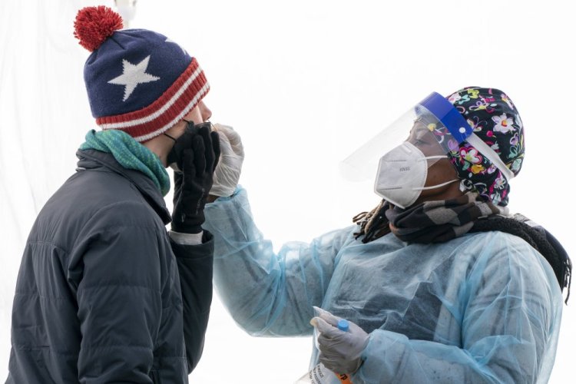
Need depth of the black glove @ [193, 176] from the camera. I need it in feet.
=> 6.1
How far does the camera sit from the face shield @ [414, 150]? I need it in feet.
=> 6.6
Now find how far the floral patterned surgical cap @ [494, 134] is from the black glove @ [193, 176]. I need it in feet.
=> 1.9
